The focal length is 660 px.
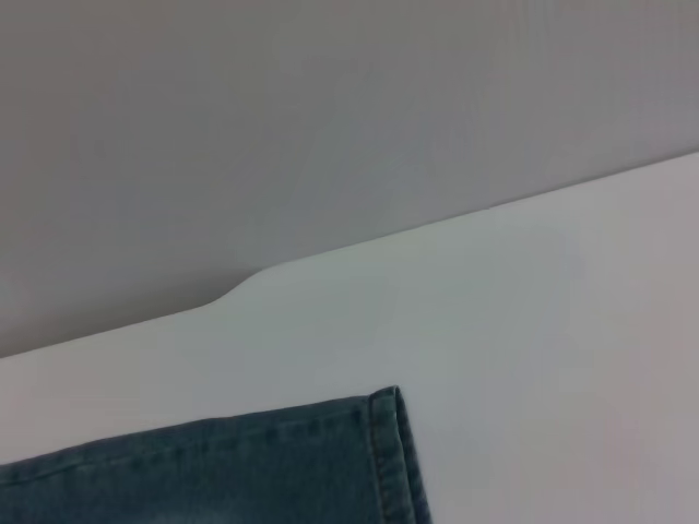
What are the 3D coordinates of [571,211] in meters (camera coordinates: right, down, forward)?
(0.151, -0.037, 0.467)

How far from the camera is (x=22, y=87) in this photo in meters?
0.41

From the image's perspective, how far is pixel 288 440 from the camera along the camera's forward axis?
40.1cm

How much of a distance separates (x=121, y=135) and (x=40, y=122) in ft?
0.16

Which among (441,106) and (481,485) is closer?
(481,485)

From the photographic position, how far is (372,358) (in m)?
0.43

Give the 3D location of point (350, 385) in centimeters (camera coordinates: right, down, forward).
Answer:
(-0.4, 7.8, 42.1)

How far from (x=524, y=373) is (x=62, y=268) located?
359mm

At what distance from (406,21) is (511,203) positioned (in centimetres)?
16.6

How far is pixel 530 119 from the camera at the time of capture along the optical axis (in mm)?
438

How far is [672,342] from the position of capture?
373mm

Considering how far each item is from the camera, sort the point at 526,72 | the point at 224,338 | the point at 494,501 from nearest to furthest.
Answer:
1. the point at 494,501
2. the point at 526,72
3. the point at 224,338

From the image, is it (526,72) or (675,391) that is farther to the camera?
(526,72)

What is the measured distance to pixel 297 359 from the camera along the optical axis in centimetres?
45.2

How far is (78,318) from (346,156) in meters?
0.28

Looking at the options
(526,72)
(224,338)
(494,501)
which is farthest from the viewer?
(224,338)

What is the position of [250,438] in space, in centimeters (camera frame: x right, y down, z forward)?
(-6.6, 10.8, 41.1)

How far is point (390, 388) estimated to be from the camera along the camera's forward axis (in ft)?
1.31

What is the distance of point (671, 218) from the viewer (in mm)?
434

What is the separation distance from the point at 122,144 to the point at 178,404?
180mm

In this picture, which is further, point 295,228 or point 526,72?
point 295,228

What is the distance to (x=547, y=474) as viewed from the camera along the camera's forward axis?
1.121 ft

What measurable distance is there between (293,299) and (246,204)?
0.08m
